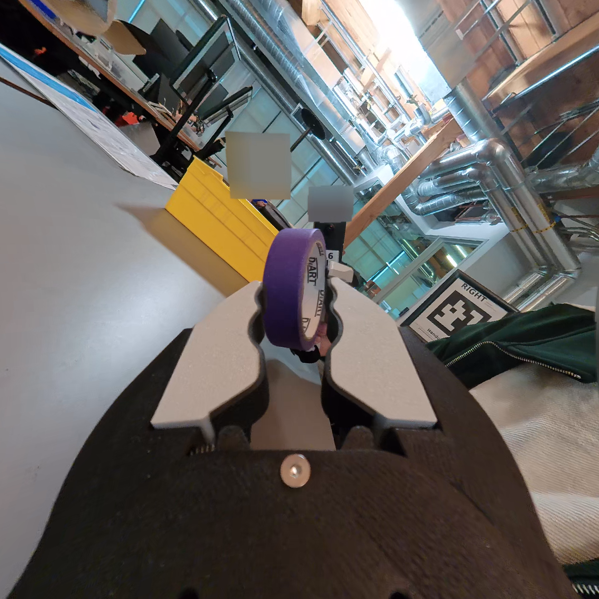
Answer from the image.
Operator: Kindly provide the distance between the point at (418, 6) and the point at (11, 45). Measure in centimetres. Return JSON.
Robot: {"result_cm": 292.0}
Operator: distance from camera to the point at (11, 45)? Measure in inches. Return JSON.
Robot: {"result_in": 66.2}
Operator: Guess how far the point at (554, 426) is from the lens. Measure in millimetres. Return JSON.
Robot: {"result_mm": 239}
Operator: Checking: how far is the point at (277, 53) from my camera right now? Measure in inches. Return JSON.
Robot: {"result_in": 169.2}
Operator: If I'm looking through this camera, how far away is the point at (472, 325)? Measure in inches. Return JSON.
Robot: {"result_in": 16.4}
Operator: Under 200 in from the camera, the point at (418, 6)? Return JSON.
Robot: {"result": true}
